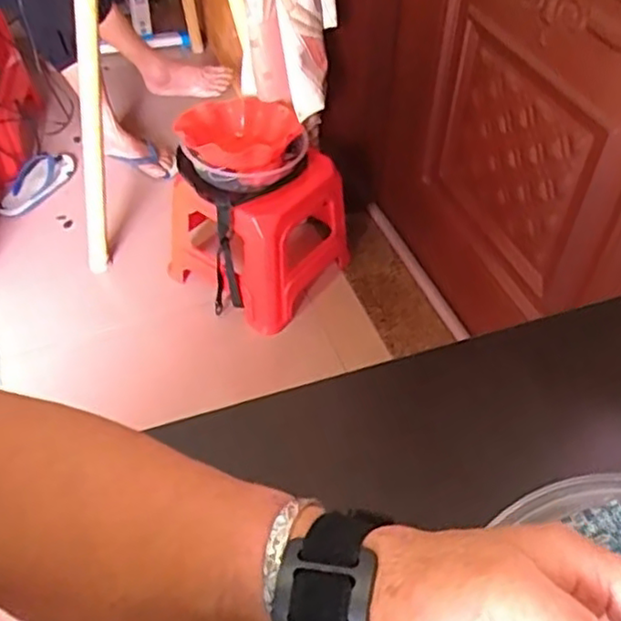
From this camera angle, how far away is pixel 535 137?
987 millimetres

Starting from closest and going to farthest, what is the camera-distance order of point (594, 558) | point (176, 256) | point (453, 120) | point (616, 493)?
point (594, 558) → point (616, 493) → point (453, 120) → point (176, 256)

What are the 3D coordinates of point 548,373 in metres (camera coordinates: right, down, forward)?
(0.157, 0.041, 0.430)

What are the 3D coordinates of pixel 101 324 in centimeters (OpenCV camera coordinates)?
(-44.6, 2.4, 149.9)

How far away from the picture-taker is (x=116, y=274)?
1546mm

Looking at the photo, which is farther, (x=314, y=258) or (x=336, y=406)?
(x=314, y=258)

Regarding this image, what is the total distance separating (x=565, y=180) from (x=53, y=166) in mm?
1331

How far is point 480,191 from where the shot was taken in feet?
3.954

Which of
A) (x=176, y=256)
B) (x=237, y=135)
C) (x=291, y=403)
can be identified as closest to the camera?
(x=291, y=403)

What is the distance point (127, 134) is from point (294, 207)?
781 millimetres

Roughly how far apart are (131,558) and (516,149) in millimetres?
930

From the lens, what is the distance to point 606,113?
836mm

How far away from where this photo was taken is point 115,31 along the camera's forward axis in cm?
156.2

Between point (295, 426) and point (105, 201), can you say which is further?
point (105, 201)

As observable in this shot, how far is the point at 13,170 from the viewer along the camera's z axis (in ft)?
5.597

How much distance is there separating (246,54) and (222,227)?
14.82 inches

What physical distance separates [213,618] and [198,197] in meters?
1.101

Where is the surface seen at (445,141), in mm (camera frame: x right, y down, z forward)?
(264, -331, 1257)

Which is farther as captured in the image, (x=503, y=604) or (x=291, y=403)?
(x=291, y=403)

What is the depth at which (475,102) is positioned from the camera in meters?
1.125

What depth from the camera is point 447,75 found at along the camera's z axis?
120.8 centimetres

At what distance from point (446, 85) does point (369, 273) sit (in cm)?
46.3

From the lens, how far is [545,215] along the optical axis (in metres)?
1.019
